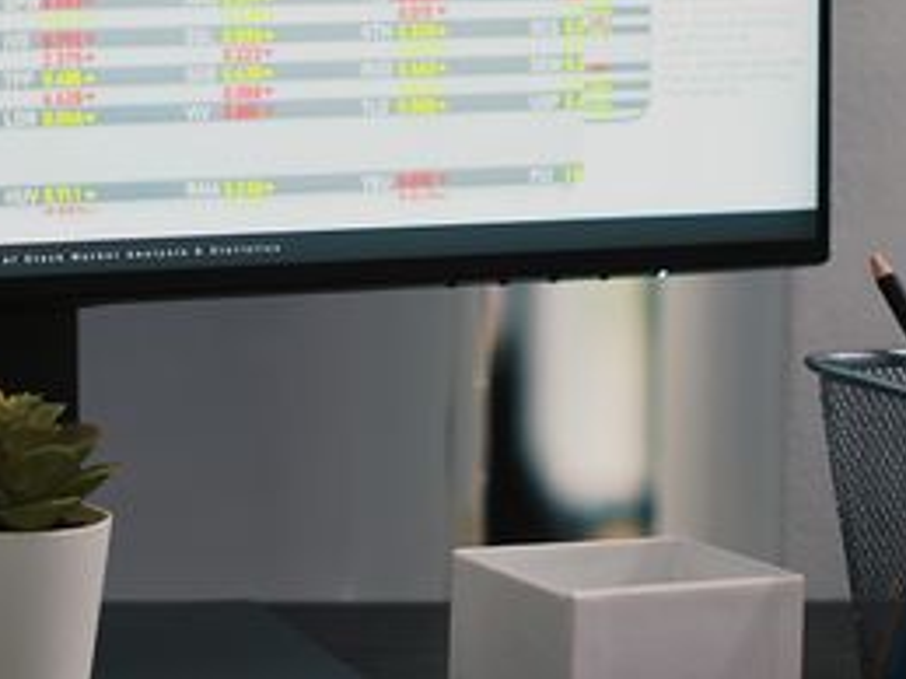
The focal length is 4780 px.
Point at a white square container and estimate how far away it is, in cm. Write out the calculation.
Pixel: (624, 631)
Edges: (453, 628), (802, 635)
Apparent span = sqrt((802 - 453)^2 + (635 - 628)^2) = 349 px
True span: about 9.8 cm
Depth = focal length * true span / apparent span = 4780 * 9.8 / 349 = 134.2 cm
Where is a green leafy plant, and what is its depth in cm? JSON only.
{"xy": [8, 467], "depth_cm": 129.9}
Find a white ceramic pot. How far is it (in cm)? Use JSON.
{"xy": [12, 614], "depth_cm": 130.4}
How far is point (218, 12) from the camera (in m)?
1.371
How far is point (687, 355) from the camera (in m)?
1.543
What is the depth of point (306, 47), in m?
1.383
